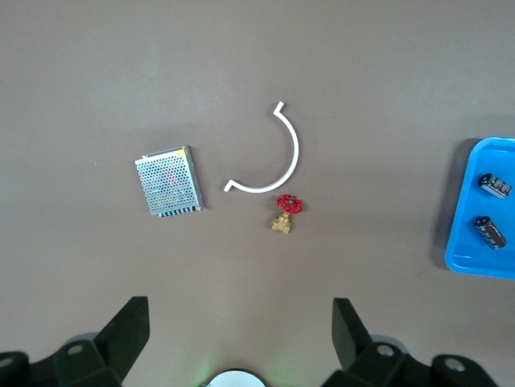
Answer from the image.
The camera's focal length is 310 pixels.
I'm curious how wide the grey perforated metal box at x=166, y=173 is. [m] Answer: 0.103 m
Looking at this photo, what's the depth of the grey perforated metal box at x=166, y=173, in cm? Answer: 58.8 cm
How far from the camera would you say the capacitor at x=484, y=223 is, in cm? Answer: 59.0 cm
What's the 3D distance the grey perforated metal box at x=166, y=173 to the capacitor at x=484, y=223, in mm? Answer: 611 mm
